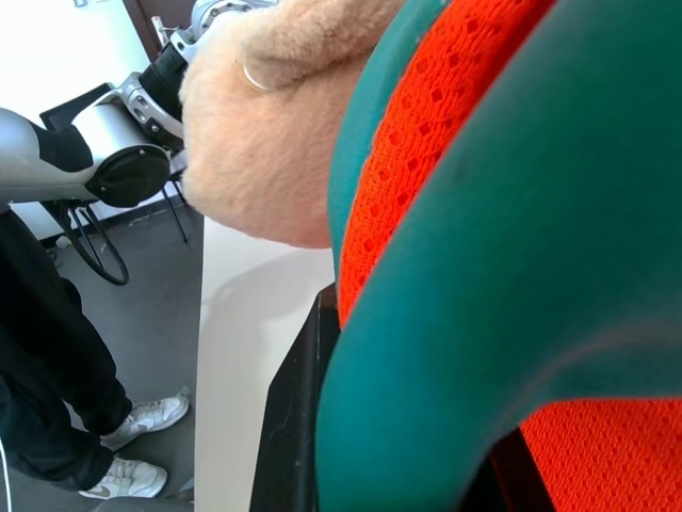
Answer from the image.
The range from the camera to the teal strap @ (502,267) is 5.1cm.
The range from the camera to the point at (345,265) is 6.6cm.
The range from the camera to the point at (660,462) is 8.6cm.
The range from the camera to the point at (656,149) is 4.9cm.
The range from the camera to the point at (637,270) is 5.6cm.
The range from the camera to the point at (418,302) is 5.3cm.
